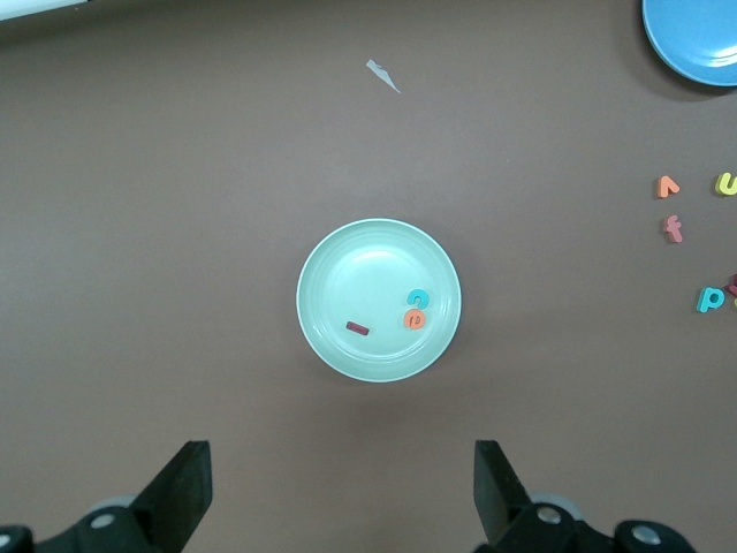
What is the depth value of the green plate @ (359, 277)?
Roughly 21.8 inches.
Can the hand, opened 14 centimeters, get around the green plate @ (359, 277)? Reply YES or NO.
NO.
